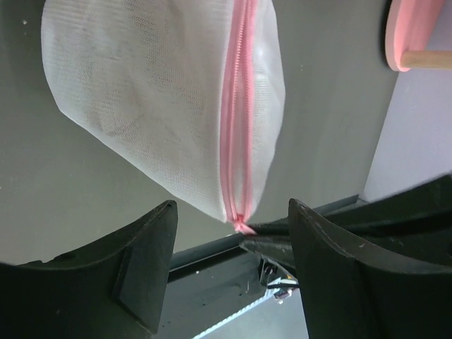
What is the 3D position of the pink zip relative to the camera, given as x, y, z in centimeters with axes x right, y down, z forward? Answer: (0.4, -3.3, 13.5)
